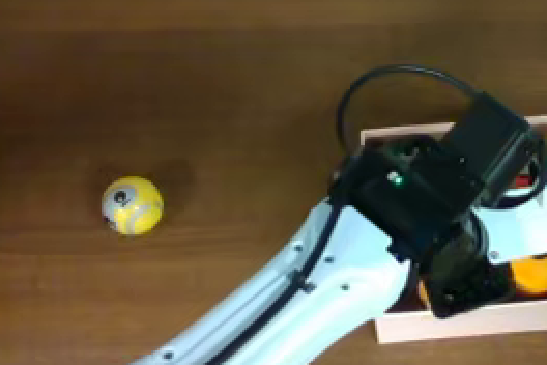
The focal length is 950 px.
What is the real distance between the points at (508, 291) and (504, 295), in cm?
0.4
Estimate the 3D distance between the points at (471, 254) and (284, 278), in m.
0.20
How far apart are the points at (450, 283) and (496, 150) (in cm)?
15.4
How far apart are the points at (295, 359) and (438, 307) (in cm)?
24.3
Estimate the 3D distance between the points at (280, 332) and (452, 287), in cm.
25.7
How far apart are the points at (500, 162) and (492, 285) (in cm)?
12.6
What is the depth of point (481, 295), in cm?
71.2
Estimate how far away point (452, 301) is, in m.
0.72
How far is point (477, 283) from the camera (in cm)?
71.4
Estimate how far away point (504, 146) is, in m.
0.60
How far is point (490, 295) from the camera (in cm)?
71.0
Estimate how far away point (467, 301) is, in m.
0.71
